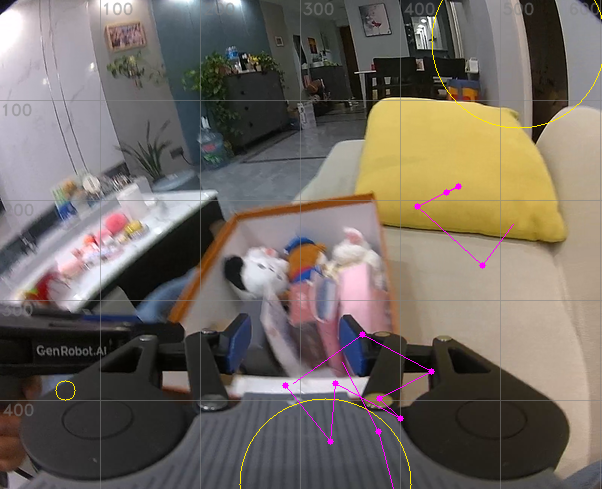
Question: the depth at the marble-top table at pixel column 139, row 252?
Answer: 0.66 meters.

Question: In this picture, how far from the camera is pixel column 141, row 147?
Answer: 2.05 meters.

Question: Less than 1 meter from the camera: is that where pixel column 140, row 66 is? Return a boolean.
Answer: False

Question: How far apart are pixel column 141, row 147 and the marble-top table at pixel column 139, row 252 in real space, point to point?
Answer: 1.93 meters.

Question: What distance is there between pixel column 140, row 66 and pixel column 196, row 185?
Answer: 1.80 meters.

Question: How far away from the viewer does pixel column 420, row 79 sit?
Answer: 2.14 meters.

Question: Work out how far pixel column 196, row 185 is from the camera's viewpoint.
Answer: 1.22 meters.

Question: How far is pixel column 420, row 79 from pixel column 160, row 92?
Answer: 2.50 meters.

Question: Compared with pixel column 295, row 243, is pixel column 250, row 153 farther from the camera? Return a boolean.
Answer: True

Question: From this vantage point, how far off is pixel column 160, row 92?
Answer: 2.07 meters.

